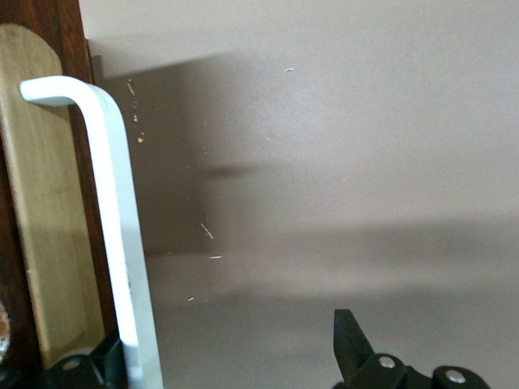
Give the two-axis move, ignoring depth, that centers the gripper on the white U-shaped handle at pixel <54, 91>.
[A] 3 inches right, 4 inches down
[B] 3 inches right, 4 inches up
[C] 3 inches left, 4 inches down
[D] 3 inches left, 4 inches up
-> D
